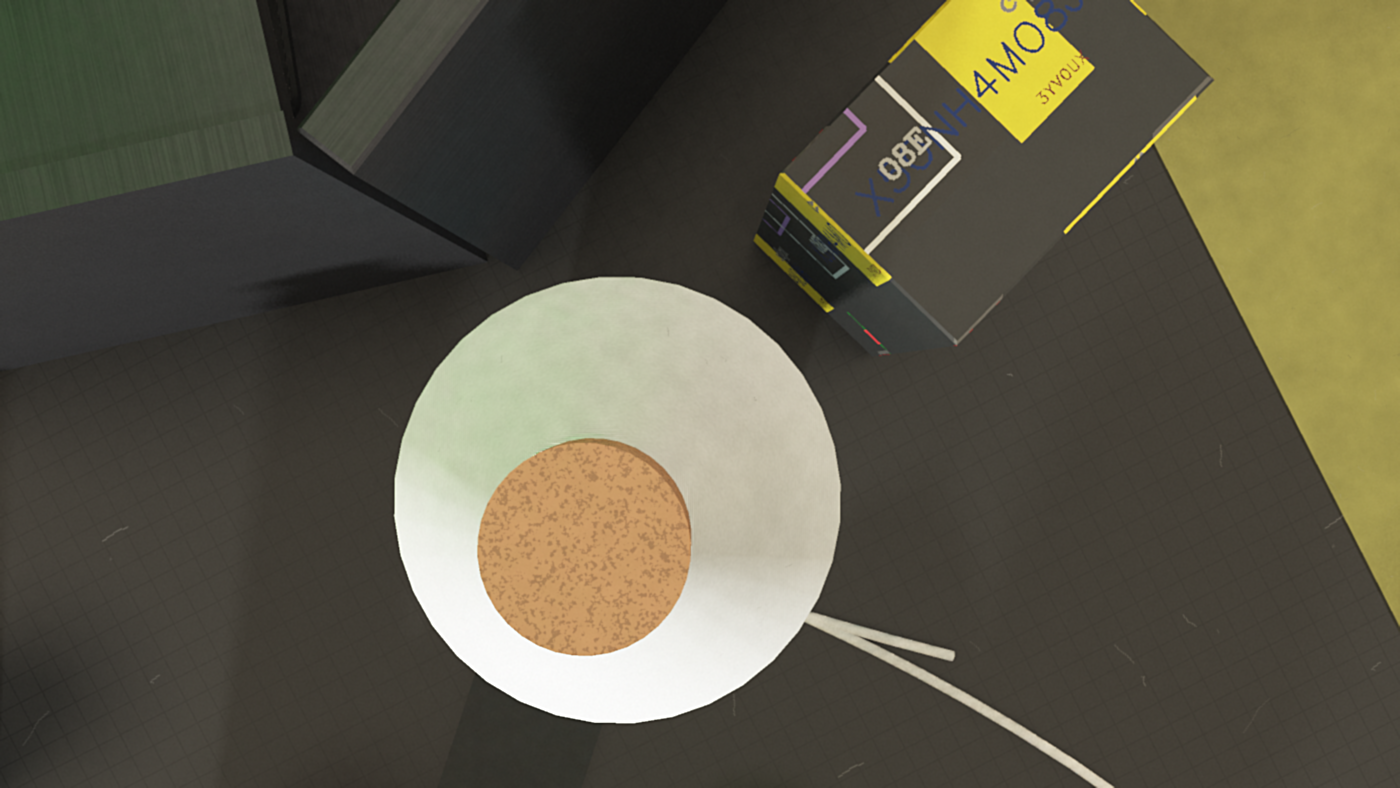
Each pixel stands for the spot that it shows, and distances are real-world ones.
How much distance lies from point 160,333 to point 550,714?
19.7 cm

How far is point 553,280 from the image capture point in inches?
19.82

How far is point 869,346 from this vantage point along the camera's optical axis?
0.485 meters

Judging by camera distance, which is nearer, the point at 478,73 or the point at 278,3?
the point at 478,73

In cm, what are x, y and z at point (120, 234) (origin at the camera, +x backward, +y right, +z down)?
(-30.1, -12.7, -3.5)

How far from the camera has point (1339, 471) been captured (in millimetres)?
1381

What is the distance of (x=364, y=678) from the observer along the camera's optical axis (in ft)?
1.657

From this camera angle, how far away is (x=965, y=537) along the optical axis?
0.504m

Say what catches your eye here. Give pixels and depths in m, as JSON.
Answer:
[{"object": "bottle", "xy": [617, 499], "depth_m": 0.193}]

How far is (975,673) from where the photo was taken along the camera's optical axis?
1.657 feet

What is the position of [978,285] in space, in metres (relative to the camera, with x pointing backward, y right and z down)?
(-0.337, 0.068, -0.026)

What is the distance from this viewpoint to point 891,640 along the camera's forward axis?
50.1 cm

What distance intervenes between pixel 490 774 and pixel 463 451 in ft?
0.965

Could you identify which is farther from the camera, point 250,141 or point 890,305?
point 890,305

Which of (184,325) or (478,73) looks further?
(184,325)

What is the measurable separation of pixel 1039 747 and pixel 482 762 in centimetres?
20.3

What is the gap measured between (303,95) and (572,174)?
10.8 cm

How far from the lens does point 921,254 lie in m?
0.337
